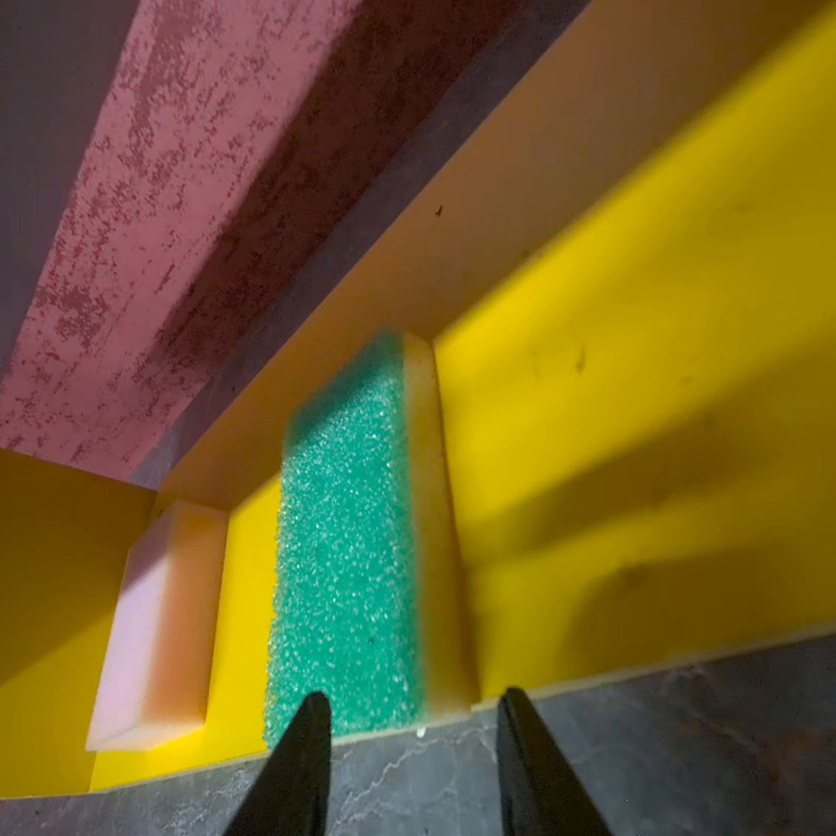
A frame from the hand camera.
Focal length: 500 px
With the gripper held still, would the small yellow foam block at pixel (150, 705) need to move right to line up with it?
[1] Yes
[2] No

1

To reach the small yellow foam block at pixel (150, 705), which way would the green sponge at pixel (367, 625) need to slide across the image, right or left?
[1] right
[2] left

2

The green sponge at pixel (367, 625) is the goal; which way does the small yellow foam block at pixel (150, 705) move relative to the camera: farther or closer?
[1] closer
[2] farther

1

